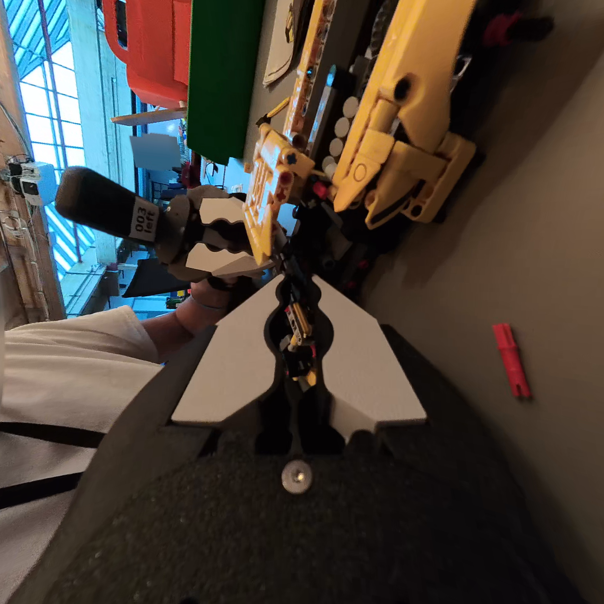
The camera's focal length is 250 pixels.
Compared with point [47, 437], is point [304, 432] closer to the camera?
yep
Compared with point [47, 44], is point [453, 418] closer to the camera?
yep
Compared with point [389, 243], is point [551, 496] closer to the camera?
yep
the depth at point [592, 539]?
2.7 inches
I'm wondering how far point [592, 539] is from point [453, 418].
2.1 inches
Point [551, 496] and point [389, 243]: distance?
4.2 inches
